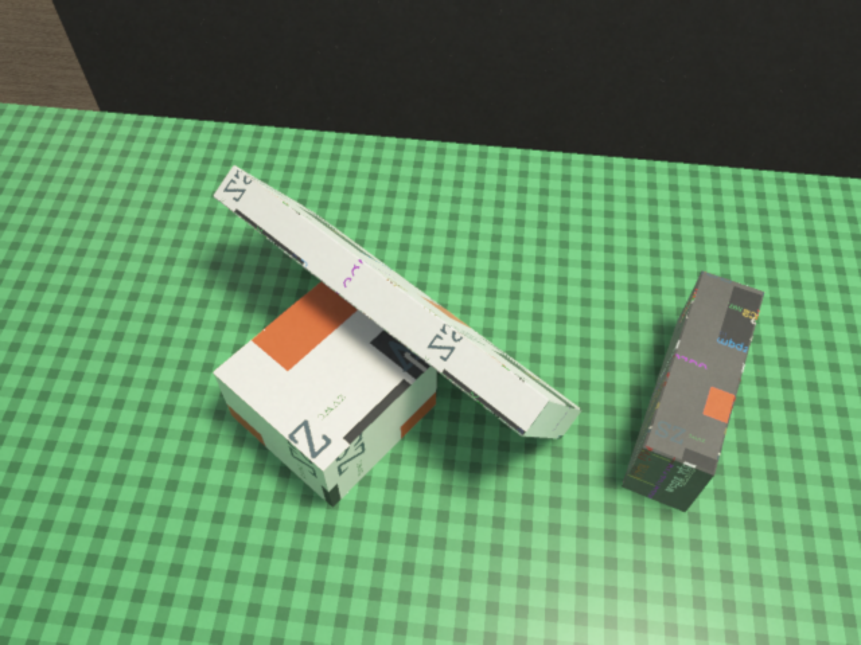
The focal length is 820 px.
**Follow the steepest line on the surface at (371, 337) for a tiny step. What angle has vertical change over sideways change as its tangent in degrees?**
0

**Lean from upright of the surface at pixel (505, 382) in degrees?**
59

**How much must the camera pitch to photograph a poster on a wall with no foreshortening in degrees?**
57

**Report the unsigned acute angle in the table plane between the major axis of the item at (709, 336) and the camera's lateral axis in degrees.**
66

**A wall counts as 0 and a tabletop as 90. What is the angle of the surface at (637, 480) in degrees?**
0

